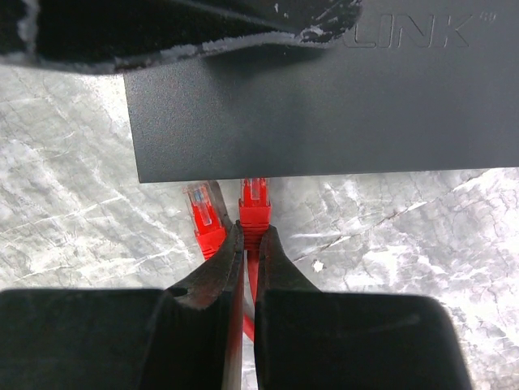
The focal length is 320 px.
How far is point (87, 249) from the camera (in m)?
0.15
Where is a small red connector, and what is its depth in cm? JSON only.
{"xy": [209, 231], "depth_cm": 14.4}
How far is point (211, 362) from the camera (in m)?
0.06
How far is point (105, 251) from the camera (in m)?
0.15
